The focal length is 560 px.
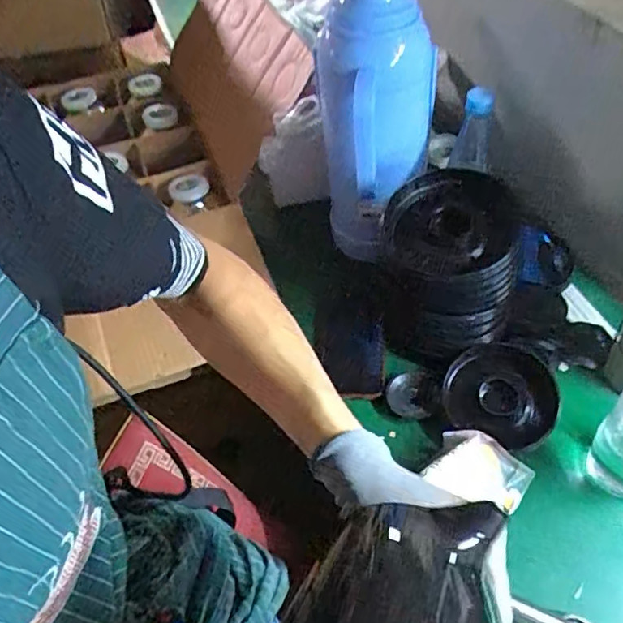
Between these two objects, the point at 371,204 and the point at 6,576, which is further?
the point at 371,204

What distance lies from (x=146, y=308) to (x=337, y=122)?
0.31 m

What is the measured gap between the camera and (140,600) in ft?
1.39

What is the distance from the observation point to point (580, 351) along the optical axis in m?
0.67

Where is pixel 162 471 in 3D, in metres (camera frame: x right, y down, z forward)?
(-0.170, 0.184, 0.659)

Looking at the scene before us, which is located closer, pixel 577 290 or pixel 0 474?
pixel 0 474

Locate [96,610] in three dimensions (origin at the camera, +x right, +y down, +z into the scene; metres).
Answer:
(-0.140, 0.196, 0.381)

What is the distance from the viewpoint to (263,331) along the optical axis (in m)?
0.40

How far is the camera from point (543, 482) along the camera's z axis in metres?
0.56

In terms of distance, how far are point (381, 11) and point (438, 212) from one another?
0.20 meters

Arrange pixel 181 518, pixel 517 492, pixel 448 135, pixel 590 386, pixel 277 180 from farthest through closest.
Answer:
pixel 448 135 > pixel 277 180 > pixel 590 386 > pixel 517 492 > pixel 181 518

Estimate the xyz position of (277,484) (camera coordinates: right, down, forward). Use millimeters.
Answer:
(-49, 254, 835)

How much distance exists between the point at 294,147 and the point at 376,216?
156 millimetres

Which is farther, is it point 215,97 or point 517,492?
point 215,97

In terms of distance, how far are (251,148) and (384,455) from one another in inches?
21.12

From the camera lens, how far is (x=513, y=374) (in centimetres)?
61.7

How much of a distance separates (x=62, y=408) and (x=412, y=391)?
1.407ft

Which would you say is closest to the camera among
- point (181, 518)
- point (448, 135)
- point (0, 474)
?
point (0, 474)

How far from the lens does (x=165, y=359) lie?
27.43 inches

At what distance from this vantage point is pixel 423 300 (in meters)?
0.66

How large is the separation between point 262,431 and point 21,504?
1.913 feet

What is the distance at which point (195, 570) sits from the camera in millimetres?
448

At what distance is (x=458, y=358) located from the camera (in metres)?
0.64
